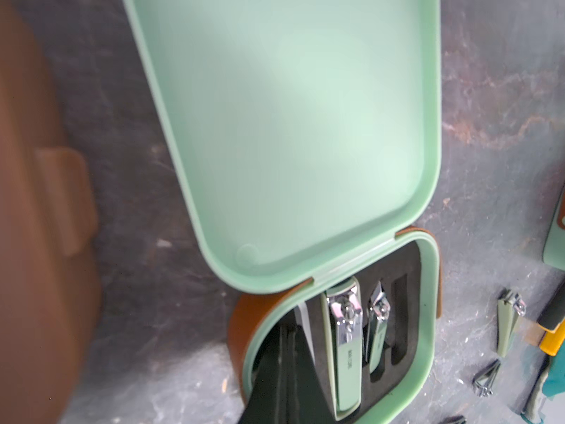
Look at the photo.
sensor-to-spot at pixel column 117, row 147 distance (cm): 6.6
depth of the spot at pixel column 378, row 63 (cm): 8.8
the spot at pixel column 506, row 254 camera depth (cm): 20.9
the spot at pixel column 552, row 195 to the spot at pixel column 109, row 336 depth separation (cm): 15.1
lens-to-spot at pixel column 181, row 27 distance (cm): 6.3
the spot at pixel column 346, row 25 observed depth (cm): 7.9
the spot at pixel column 346, row 25–the spot at pixel column 117, row 147 distance (cm): 8.1
